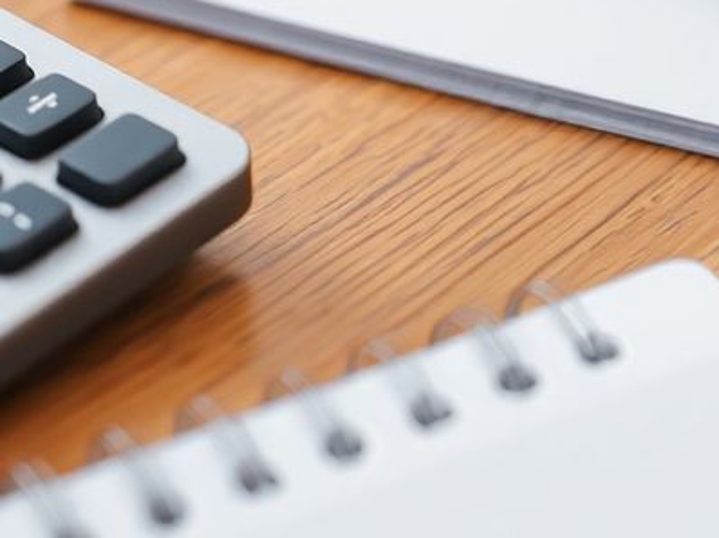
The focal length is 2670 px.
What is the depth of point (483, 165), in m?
0.329
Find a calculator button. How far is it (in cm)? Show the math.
Position in the image: (120, 159)
Edge pixels: (58, 177), (174, 143)
Size in pixels = sqrt((174 - 58)**2 + (177 - 143)**2) = 121 px
Physical size ~ 1.4 cm
Distance = focal length * physical size / size in pixels = 2670 * 1.4 / 121 = 30.9 cm
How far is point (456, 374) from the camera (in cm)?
28.4
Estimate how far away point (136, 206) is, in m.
0.296
